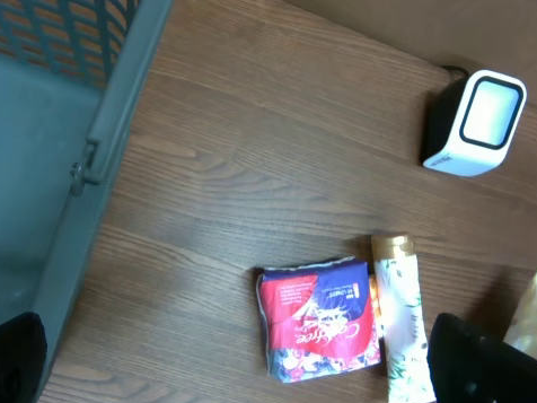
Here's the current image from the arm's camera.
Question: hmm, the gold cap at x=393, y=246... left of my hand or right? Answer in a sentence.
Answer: Relative to the end effector, the gold cap at x=393, y=246 falls on the right.

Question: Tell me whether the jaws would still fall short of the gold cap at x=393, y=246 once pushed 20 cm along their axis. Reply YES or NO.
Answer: YES

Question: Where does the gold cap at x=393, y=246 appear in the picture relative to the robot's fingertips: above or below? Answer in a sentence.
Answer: In the picture, the gold cap at x=393, y=246 is above the robot's fingertips.

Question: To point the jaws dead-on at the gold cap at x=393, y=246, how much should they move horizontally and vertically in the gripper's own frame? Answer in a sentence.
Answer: Aligning the claw with the gold cap at x=393, y=246 in the gripper's own frame takes 19.6 cm right and 16.8 cm down.

